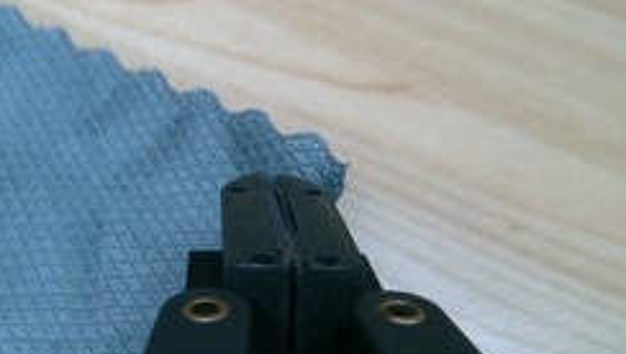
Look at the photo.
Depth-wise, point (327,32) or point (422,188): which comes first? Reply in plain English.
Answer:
Between point (327,32) and point (422,188), the lens is nearest to point (422,188).
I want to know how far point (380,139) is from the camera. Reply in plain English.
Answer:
The camera depth at point (380,139) is 13.9 centimeters.
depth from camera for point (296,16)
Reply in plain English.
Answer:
Point (296,16) appears at a camera distance of 15.6 centimeters.
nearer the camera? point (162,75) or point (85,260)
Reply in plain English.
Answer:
Of point (162,75) and point (85,260), nearest the camera position is point (85,260).
